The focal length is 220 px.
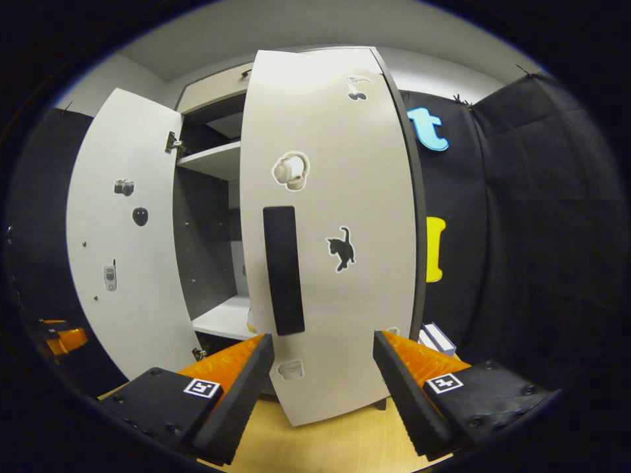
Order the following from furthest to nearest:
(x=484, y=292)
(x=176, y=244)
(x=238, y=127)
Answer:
1. (x=484, y=292)
2. (x=238, y=127)
3. (x=176, y=244)

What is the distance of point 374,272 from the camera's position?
30.3cm

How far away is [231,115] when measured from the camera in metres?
0.469

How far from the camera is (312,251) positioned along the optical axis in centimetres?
29.5

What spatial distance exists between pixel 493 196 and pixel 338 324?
38.03 inches

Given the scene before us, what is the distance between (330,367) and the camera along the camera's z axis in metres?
0.306

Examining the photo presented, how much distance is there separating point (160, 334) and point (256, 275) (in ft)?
0.947

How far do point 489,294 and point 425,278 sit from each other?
0.782 meters

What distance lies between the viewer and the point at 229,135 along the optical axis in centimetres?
60.0

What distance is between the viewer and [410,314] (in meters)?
0.311

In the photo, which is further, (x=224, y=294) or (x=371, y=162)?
(x=224, y=294)

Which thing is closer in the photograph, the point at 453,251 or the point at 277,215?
the point at 277,215

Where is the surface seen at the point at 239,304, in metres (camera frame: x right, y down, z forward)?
(-0.226, 0.228, 0.565)

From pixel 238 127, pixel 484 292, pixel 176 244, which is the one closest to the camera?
pixel 176 244

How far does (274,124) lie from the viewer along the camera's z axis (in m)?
0.285

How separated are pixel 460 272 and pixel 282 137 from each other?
889 millimetres

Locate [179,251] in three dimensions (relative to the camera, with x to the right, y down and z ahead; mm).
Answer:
(-320, 39, 419)

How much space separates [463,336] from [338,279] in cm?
100.3

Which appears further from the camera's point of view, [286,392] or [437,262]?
[437,262]

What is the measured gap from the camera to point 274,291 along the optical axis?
288 mm

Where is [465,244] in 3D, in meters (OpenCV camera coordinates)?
(0.647, 0.035, 0.742)

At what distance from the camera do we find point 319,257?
296mm

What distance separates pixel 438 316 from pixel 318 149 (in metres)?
0.884
